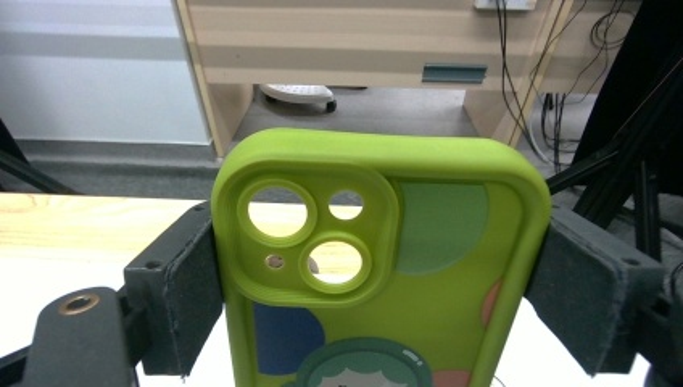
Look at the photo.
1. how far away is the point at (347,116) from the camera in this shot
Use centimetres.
176.2 cm
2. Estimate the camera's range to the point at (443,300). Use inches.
3.4 in
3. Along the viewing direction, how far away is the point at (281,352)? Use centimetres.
9.1 cm
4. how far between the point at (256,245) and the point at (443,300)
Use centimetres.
4.7 cm
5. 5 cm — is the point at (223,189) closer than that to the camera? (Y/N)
N
